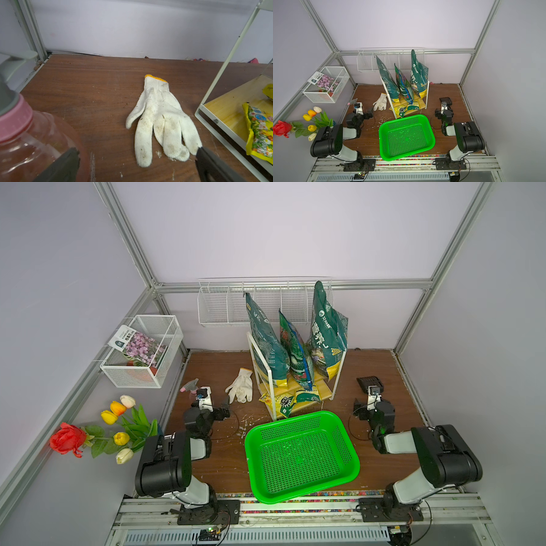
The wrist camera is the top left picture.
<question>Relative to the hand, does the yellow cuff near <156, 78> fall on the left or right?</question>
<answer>Right.</answer>
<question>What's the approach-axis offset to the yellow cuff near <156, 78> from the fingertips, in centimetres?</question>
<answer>24 centimetres.</answer>
